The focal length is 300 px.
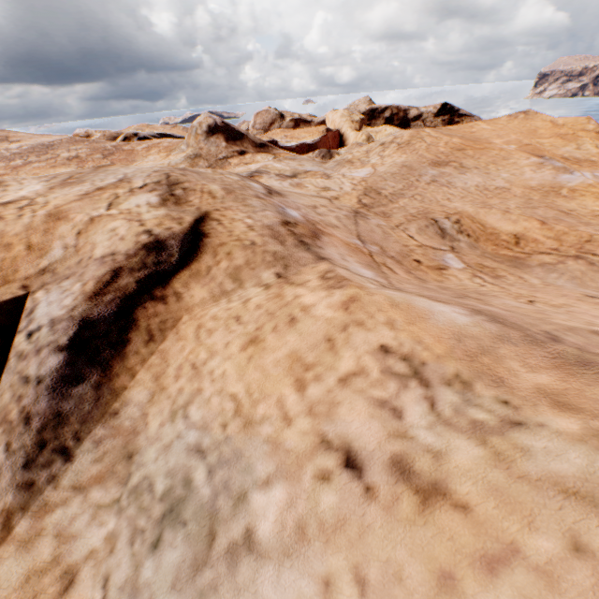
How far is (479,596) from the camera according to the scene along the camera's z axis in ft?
4.46

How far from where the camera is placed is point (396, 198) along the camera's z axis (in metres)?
8.83

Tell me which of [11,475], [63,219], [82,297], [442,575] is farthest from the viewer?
[63,219]

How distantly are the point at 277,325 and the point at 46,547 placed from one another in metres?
2.94

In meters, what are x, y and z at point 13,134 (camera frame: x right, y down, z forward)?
(-38.87, -22.46, 40.72)

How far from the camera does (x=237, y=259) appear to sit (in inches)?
173

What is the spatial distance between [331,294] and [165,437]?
89.8 inches

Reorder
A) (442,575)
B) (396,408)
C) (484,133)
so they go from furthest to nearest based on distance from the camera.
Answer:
1. (484,133)
2. (396,408)
3. (442,575)

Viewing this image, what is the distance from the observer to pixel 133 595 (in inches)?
91.7

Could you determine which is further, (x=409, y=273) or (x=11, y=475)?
(x=409, y=273)

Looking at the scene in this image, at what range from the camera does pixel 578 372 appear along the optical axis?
2.15 m

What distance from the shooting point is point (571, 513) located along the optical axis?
1428 millimetres

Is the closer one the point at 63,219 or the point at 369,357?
the point at 369,357

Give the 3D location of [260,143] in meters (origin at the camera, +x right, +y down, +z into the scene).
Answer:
(-2.81, -11.27, 21.66)

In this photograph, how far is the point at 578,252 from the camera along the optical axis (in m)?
6.22

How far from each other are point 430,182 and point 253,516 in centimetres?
1021

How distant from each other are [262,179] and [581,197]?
9.15 meters

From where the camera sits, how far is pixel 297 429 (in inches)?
97.0

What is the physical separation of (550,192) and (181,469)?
11.3 meters

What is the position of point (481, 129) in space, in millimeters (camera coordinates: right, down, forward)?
(7659, -7147, 12602)

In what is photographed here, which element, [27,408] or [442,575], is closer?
[442,575]

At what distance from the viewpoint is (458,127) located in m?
13.2

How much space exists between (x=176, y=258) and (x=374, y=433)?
357 centimetres
